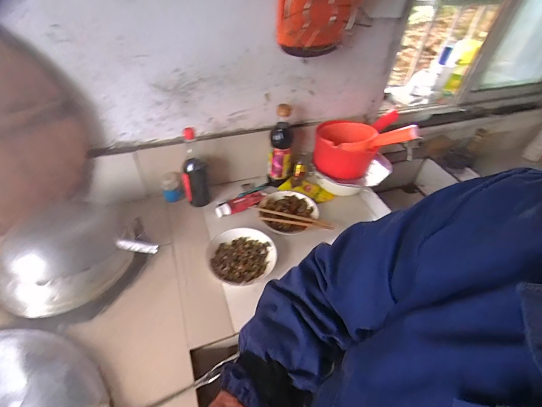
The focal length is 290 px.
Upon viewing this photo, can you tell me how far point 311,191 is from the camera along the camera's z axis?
963mm

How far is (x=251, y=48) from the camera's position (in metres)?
0.687

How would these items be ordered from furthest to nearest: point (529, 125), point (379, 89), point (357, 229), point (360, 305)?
point (529, 125) > point (379, 89) > point (357, 229) > point (360, 305)

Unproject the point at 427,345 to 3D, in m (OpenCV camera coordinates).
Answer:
(0.117, 0.106, 0.216)

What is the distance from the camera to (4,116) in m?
0.615

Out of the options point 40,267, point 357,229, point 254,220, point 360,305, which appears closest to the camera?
point 360,305

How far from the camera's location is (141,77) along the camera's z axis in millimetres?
679

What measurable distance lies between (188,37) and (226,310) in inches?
24.16

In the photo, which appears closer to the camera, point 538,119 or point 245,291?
point 245,291

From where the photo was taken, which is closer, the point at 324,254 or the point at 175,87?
the point at 324,254

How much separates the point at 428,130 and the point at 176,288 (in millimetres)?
1145

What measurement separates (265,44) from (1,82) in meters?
0.555

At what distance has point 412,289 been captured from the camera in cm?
24.2

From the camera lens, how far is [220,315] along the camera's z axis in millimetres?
630

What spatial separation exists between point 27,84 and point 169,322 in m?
0.587

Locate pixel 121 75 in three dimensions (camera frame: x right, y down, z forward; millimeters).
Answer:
(-344, -295, 664)

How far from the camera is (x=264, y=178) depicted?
1.012m

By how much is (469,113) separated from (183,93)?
124.6cm

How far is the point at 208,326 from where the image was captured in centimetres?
61.5

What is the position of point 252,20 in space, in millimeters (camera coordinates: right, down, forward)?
(-40, -400, 633)

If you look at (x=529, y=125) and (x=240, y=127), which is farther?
(x=529, y=125)

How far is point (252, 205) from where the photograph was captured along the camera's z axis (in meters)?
0.870

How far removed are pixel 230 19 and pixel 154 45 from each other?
0.579 feet
